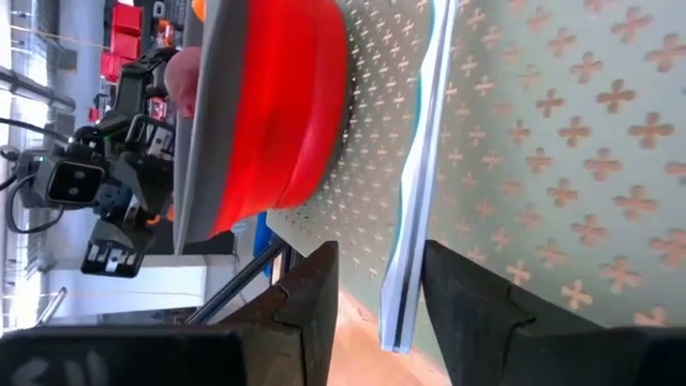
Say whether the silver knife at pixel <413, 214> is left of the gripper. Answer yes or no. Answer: No
